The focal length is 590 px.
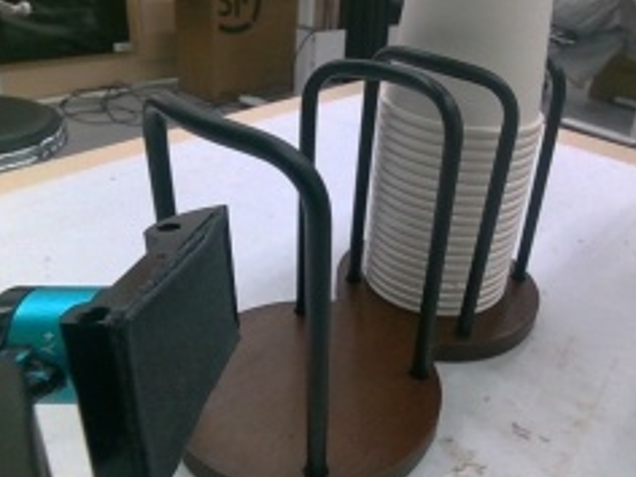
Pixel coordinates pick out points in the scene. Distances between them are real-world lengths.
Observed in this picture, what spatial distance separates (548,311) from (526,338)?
3.1 cm

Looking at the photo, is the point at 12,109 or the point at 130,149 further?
the point at 12,109

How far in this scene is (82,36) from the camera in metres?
2.65

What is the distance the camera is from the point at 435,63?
0.710 feet

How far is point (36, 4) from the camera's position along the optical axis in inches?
97.68

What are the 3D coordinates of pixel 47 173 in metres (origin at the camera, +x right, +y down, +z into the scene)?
(-0.184, -0.045, 0.429)

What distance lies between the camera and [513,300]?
0.957ft

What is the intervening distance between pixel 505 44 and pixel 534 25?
0.02 m

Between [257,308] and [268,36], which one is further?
[268,36]

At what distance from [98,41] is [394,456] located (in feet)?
9.39

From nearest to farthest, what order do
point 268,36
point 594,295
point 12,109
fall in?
point 594,295
point 12,109
point 268,36

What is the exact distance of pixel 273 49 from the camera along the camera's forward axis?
8.889 feet

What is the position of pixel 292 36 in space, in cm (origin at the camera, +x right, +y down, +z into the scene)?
(-10.8, -92.8, 271.9)

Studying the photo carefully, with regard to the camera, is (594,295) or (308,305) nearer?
(308,305)

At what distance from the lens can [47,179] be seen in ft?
1.38

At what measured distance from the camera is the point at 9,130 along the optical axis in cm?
108.2

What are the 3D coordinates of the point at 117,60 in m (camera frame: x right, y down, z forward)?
(-0.895, -0.807, 2.781)

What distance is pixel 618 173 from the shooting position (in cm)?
49.4

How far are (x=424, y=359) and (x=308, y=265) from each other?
4.12 inches

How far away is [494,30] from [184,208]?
0.24 metres

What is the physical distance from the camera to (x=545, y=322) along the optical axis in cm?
29.5

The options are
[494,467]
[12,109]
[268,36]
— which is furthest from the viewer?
[268,36]

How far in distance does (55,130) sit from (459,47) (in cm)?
106.8
